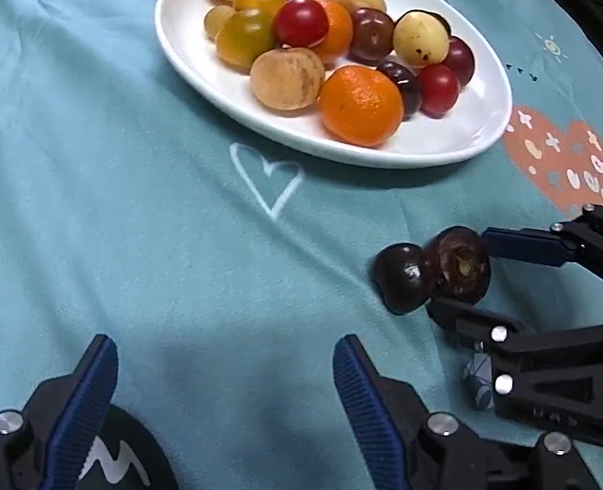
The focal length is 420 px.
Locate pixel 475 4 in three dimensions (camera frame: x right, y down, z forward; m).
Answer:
(0.210, -0.263, 0.389)

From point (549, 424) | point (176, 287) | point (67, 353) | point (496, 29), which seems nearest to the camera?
point (549, 424)

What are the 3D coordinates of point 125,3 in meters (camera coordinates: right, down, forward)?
(-0.131, -0.193, 0.271)

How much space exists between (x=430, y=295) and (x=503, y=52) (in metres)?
0.294

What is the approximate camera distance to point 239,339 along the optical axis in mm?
180

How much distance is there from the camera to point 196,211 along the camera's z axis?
20.2 cm

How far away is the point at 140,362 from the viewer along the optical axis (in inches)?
6.45

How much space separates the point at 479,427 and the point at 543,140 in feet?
0.769

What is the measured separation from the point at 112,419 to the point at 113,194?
110mm

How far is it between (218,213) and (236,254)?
0.95 inches

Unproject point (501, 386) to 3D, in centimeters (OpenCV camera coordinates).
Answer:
(8.0, 5.4, 14.5)

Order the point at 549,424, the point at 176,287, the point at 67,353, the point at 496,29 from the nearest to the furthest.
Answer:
the point at 549,424
the point at 67,353
the point at 176,287
the point at 496,29

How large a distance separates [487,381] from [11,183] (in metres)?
0.276

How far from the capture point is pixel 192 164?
21.2cm

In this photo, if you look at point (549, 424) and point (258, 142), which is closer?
point (549, 424)

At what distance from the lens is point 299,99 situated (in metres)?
0.219

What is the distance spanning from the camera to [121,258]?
7.17 inches

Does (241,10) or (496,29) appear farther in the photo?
(496,29)

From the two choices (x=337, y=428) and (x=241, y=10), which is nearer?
(x=337, y=428)

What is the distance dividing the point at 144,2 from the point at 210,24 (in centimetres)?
8.5

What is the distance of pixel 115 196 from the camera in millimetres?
195

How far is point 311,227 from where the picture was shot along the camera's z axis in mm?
211

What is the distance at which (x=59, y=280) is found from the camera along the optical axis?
0.169 metres
